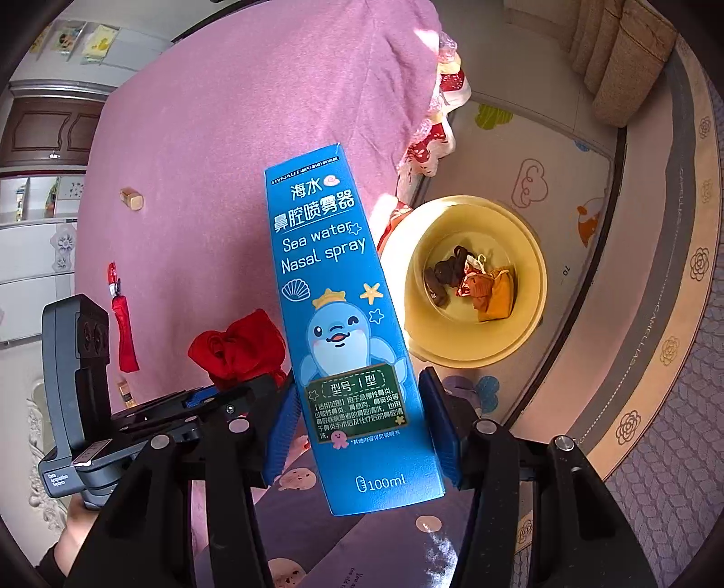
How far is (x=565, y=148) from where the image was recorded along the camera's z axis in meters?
0.487

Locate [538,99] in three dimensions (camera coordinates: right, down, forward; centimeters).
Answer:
(48.9, -56.4, 48.6)

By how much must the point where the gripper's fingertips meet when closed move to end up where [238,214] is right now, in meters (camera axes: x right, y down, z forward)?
(-0.132, -0.133, 0.139)

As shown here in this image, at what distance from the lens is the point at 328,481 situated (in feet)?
0.298

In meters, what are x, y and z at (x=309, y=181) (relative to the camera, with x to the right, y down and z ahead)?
(-0.026, -0.061, 0.128)

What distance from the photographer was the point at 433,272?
2.212ft

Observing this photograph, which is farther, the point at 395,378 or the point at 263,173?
the point at 263,173

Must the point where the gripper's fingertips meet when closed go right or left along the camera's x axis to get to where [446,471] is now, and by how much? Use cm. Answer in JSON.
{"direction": "right", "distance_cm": 2.6}

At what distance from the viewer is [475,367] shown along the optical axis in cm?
42.1

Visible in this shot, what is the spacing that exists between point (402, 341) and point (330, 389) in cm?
3.2

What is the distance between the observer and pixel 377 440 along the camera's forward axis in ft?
0.305

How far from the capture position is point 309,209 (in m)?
0.122

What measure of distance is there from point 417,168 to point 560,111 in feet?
1.622

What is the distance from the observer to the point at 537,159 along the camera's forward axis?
1.743 feet

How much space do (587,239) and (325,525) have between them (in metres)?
0.864

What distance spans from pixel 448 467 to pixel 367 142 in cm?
32.9

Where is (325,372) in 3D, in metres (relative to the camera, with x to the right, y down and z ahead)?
(-0.013, 0.026, 0.102)

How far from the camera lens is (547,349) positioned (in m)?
0.591

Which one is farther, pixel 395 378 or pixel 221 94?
pixel 221 94

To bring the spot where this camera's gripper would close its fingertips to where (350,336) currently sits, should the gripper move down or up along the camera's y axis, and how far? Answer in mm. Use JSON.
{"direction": "up", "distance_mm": 24}

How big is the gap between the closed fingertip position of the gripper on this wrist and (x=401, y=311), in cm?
39.0

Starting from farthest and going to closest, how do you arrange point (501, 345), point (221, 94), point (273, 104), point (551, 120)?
point (551, 120)
point (501, 345)
point (221, 94)
point (273, 104)

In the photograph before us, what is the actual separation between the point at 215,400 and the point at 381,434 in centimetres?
9.6

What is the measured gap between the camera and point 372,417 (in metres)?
0.095

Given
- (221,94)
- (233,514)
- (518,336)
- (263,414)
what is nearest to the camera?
(233,514)

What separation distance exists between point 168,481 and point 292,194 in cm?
12.8

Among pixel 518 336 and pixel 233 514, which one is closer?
pixel 233 514
